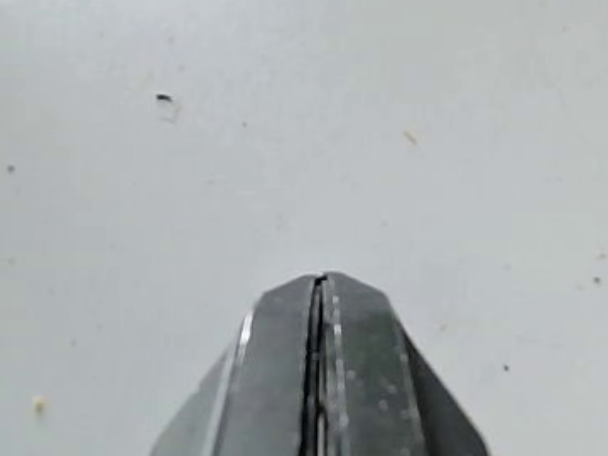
How far does the camera sit from pixel [242, 75]?
Options: 0.08 metres | 0.03 metres | 0.14 metres | 0.05 metres
Answer: 0.14 metres
Is pixel [103, 328] more in the foreground than pixel [88, 26]?
Options: No | Yes
Answer: Yes
Could you estimate how far pixel [237, 343] is from the camera?
Options: 0.05 metres | 0.08 metres
Answer: 0.08 metres
Tell me the distance from the camera to pixel [205, 210].
Options: 0.29 metres | 0.13 metres
Answer: 0.13 metres
distance from camera to pixel [63, 335]?
Options: 0.45 metres | 0.24 metres | 0.84 metres | 0.13 metres
Answer: 0.13 metres
